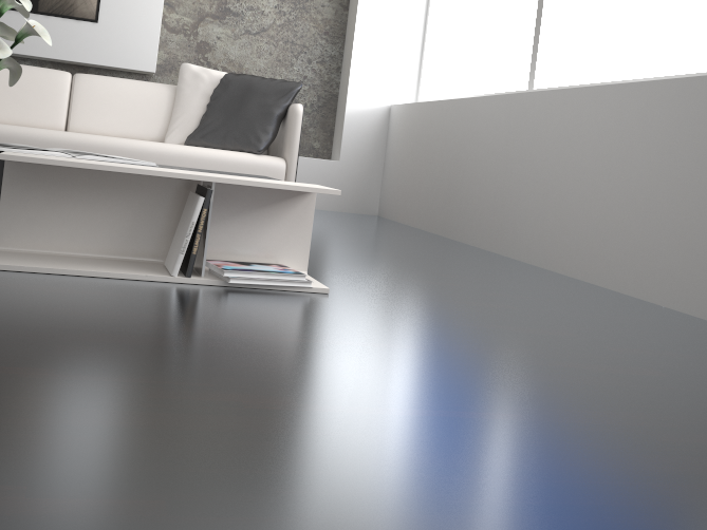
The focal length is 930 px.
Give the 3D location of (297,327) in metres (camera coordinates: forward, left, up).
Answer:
(2.24, 0.13, -0.15)

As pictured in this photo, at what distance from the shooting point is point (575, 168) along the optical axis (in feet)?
13.9

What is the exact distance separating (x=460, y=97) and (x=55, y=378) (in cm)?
506

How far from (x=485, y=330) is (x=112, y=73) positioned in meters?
5.12

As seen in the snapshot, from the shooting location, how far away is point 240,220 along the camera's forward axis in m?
3.01

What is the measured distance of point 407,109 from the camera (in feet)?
22.1

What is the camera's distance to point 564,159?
4340 millimetres

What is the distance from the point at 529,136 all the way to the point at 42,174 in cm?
268

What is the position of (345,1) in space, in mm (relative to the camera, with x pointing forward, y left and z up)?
(7223, 68, 2092)

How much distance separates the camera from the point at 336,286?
301 cm

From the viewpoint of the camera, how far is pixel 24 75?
15.7 ft

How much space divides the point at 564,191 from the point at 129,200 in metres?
2.21

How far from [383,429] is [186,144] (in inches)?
141

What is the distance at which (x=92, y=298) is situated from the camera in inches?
90.8

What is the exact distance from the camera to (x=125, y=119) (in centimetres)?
490

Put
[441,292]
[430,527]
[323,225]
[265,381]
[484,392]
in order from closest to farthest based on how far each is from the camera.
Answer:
[430,527], [265,381], [484,392], [441,292], [323,225]

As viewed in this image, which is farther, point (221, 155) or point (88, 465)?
point (221, 155)

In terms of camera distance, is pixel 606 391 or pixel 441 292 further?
pixel 441 292

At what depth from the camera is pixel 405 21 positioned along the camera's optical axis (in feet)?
23.2

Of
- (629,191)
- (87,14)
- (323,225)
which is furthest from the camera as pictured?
(87,14)

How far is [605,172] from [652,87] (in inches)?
18.2

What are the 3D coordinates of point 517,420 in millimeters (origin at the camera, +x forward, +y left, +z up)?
(1630, -281, -264)
